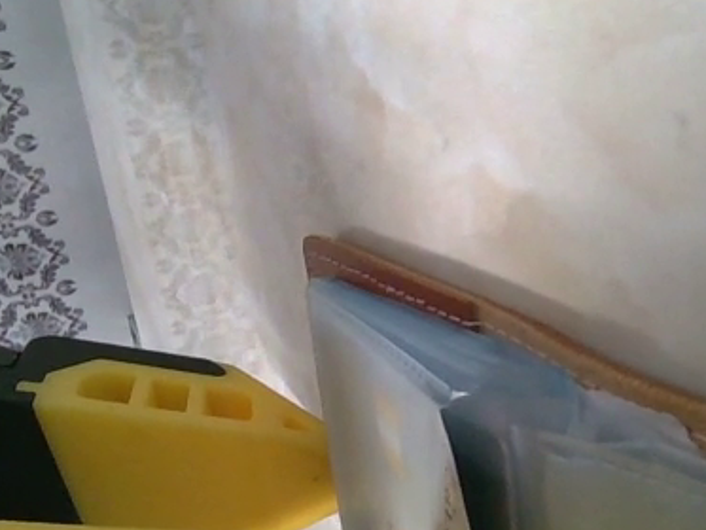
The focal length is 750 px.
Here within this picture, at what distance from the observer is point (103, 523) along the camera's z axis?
15.3 centimetres

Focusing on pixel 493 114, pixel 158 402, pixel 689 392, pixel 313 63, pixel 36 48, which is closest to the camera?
pixel 689 392

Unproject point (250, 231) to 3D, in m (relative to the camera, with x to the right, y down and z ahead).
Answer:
(-0.026, -0.008, 0.201)

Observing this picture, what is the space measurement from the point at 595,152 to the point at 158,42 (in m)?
0.211

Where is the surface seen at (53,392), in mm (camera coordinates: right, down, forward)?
(-56, 24, 147)

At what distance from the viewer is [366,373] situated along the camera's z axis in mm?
111

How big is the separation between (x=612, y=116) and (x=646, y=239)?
0.038 ft

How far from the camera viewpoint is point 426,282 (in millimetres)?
108

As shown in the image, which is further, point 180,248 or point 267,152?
point 180,248

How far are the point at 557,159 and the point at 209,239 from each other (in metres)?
0.191

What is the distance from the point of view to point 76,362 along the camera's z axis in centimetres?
15.8

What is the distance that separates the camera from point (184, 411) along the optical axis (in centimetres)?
15.0

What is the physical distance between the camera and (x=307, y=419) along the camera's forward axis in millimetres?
157

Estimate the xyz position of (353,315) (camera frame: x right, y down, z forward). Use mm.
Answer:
(0, 8, 116)

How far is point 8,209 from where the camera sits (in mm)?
601

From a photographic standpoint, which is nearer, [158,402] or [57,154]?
[158,402]

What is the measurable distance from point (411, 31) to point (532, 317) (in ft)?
0.133

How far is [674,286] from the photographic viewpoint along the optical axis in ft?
0.209

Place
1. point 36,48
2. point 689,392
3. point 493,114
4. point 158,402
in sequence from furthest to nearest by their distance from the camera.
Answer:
1. point 36,48
2. point 158,402
3. point 493,114
4. point 689,392

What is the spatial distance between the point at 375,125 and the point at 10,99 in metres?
0.539

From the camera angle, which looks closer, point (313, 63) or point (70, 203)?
point (313, 63)

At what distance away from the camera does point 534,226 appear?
8.2 centimetres

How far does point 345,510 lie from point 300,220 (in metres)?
0.060
